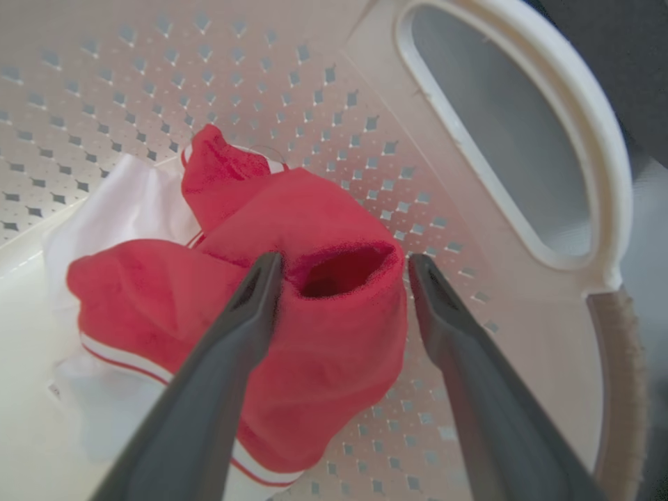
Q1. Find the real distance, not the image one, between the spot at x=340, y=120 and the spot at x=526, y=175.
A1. About 24.6 cm.

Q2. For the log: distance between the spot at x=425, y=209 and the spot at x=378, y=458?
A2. The distance is about 11.1 cm.

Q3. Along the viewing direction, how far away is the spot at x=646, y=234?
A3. Around 33.4 cm.

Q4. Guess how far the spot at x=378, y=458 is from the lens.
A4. 14.9 cm, roughly.

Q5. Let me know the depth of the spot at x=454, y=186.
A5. That's 11.7 cm.

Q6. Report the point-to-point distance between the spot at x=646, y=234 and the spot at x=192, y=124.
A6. The distance is about 44.1 cm.

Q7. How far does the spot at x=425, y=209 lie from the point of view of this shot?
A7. Roughly 13.3 cm.

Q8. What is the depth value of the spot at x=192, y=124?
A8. 18.8 cm or so.

